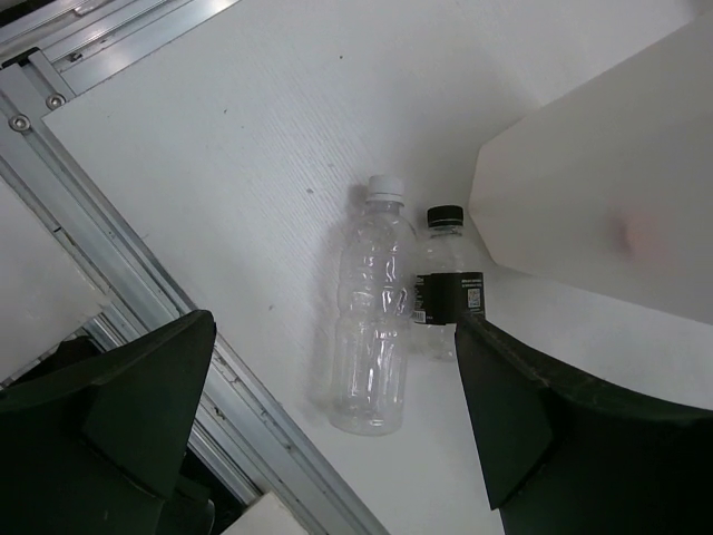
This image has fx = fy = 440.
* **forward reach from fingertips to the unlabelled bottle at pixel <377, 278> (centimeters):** 14
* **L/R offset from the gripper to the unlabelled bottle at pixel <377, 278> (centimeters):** 3 right
